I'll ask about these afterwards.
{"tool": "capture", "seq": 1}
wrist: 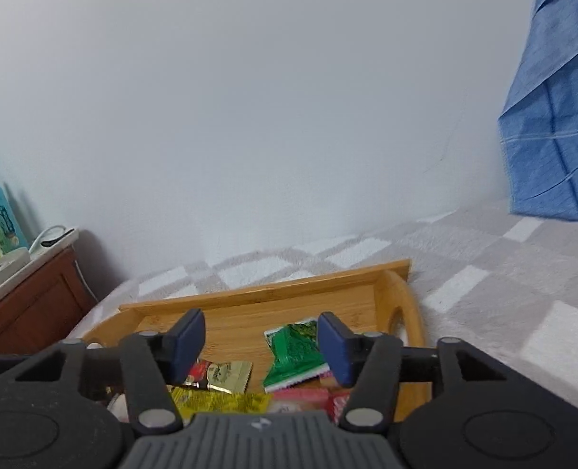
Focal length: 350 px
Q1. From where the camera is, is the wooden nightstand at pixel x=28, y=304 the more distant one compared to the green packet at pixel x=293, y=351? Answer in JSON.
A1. {"estimate": true}

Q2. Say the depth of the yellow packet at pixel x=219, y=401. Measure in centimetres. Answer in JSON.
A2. {"estimate_cm": 25.3}

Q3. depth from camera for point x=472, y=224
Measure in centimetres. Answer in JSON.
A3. {"estimate_cm": 46.4}

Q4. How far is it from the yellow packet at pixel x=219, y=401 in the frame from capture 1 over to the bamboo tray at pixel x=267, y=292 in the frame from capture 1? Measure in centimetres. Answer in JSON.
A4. {"estimate_cm": 16.1}

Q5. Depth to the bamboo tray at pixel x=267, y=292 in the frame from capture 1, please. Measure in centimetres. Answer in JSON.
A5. {"estimate_cm": 39.7}

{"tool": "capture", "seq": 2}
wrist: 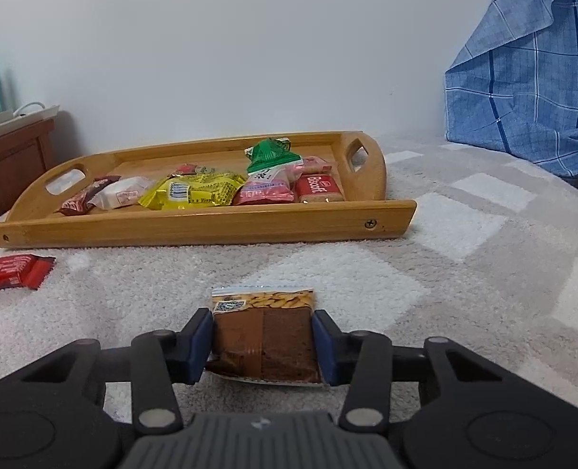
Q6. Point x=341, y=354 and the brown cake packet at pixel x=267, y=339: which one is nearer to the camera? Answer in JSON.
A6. {"estimate": "point x=341, y=354"}

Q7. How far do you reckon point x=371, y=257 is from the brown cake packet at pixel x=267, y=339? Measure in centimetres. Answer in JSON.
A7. {"estimate_cm": 12.2}

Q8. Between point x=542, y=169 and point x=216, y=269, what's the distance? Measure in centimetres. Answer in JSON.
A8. {"estimate_cm": 50.0}

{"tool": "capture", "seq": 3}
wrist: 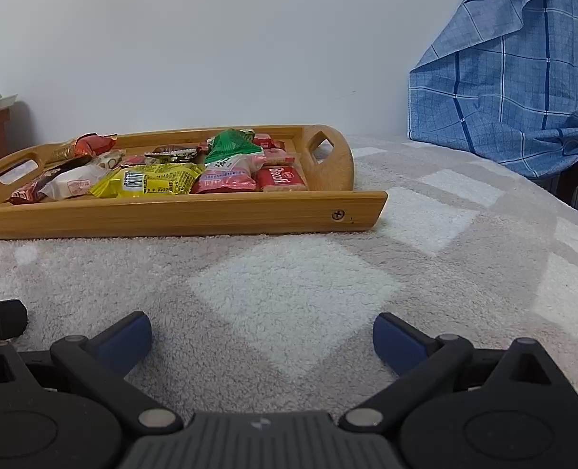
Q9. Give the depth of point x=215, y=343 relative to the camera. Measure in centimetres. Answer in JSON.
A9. {"estimate_cm": 15.0}

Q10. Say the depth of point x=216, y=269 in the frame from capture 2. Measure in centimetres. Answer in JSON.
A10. {"estimate_cm": 22.7}

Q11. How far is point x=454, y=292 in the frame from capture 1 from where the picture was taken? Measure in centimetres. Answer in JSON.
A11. {"estimate_cm": 32.8}

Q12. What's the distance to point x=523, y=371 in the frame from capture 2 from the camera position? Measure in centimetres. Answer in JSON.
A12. {"estimate_cm": 13.7}

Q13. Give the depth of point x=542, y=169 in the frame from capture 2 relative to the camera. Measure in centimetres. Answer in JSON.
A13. {"estimate_cm": 43.7}

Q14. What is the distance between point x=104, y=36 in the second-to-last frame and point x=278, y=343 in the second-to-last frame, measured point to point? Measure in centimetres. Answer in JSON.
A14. {"estimate_cm": 74.2}

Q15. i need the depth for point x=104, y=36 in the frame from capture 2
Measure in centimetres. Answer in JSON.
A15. {"estimate_cm": 58.1}

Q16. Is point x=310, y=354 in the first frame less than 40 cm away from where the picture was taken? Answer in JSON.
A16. {"estimate": true}

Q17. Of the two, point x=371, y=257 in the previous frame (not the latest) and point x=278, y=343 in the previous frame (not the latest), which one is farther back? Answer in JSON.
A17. {"estimate": "point x=371, y=257 in the previous frame (not the latest)"}

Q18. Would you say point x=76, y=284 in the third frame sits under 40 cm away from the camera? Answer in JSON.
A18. {"estimate": true}

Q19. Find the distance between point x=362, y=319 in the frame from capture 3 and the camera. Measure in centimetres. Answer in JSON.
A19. {"estimate_cm": 16.5}

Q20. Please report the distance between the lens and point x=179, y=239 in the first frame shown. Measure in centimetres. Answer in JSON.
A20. {"estimate_cm": 65.6}

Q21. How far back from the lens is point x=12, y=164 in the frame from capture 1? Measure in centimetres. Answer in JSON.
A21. {"estimate_cm": 63.3}

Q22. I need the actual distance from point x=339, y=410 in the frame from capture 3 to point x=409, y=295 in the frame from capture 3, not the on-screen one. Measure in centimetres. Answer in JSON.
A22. {"estimate_cm": 8.1}

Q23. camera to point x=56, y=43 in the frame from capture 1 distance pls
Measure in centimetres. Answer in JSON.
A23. {"estimate_cm": 50.6}

